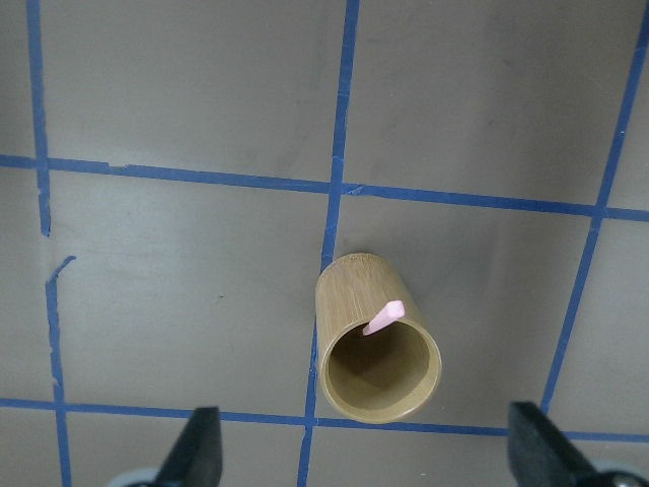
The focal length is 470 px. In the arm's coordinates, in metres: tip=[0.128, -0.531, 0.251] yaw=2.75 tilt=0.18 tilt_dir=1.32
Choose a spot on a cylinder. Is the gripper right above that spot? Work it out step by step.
Cylinder: at (379, 375)
Going straight down, the gripper lands at: (332, 229)
Offset right in the image ≈ 0.033 m
Offset up in the image ≈ -0.100 m
Image right, in the arm's axes = (cos(yaw), sin(yaw)) = (cos(2.75), sin(2.75)) = (-0.924, 0.382)
Image up, in the arm's axes = (-sin(yaw), cos(yaw)) = (-0.382, -0.924)
Move = offset right × image right + offset up × image up = 0.033 × (-0.924, 0.382) + (-0.100) × (-0.382, -0.924) = (0.008, 0.105) m
New position = tip + move = (0.128, -0.531) + (0.008, 0.105) = (0.136, -0.426) m
Length of the move = √(0.008² + 0.105²) = 0.105 m
Lined up (within 0.02 m)? 0.105 ≥ 0.02, so no
